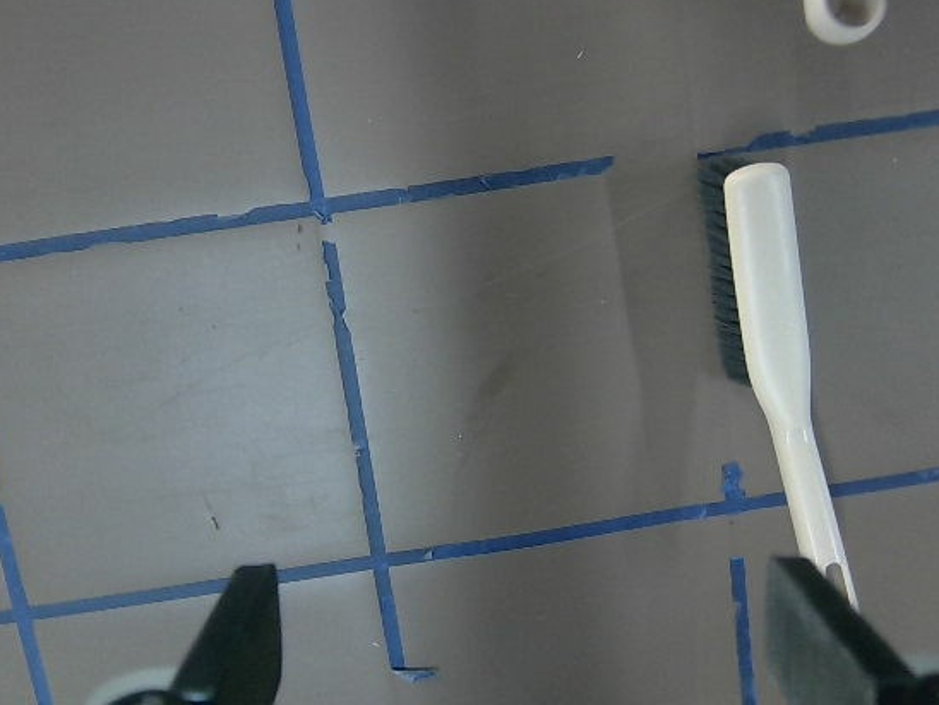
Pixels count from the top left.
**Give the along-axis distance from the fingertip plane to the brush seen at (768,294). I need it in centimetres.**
roughly 30.0 cm

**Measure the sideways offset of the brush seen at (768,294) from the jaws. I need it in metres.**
0.164 m right

